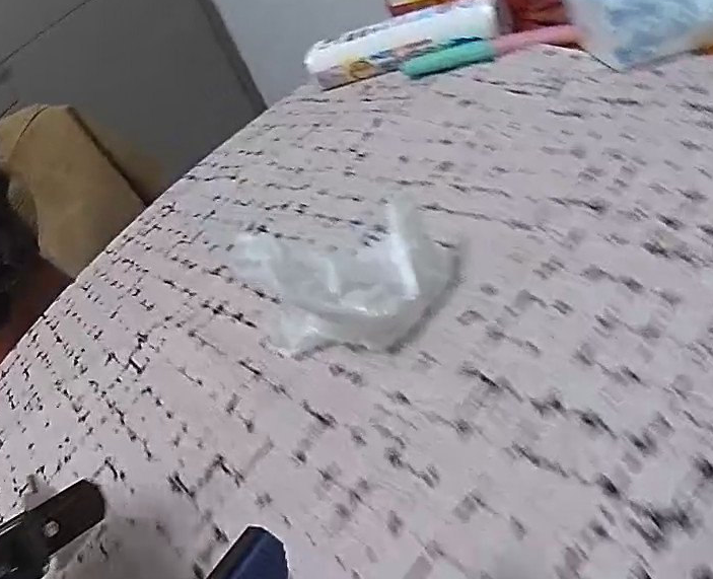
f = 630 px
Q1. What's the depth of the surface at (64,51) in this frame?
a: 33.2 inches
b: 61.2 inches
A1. b: 61.2 inches

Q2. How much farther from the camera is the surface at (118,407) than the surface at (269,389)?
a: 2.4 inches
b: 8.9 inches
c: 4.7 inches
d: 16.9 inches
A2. a: 2.4 inches

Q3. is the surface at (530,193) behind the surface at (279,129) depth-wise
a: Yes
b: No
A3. b: No

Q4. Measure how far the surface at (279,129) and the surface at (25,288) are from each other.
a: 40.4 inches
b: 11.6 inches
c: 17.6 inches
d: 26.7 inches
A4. c: 17.6 inches

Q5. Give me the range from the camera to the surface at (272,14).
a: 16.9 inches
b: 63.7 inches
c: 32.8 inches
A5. b: 63.7 inches

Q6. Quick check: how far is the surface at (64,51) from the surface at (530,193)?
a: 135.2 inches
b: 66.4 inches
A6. b: 66.4 inches

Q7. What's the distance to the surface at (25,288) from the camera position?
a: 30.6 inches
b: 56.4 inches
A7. a: 30.6 inches

